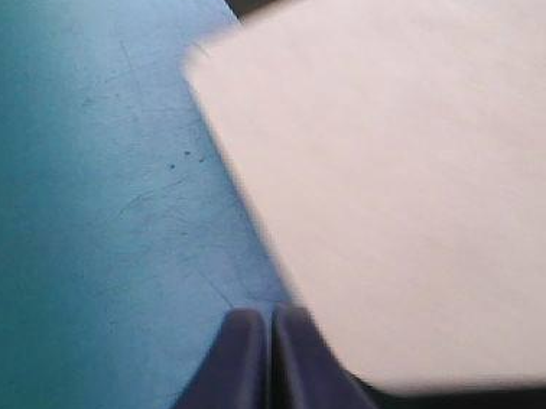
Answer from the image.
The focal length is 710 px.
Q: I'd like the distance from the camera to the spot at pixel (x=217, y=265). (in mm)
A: 352mm
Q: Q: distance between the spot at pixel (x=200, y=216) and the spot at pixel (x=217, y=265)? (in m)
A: 0.034m
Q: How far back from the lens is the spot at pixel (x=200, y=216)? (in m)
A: 0.374m
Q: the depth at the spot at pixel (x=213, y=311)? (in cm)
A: 33.4cm
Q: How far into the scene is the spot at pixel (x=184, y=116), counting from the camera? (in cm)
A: 42.9cm
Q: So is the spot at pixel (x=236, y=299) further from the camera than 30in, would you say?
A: no
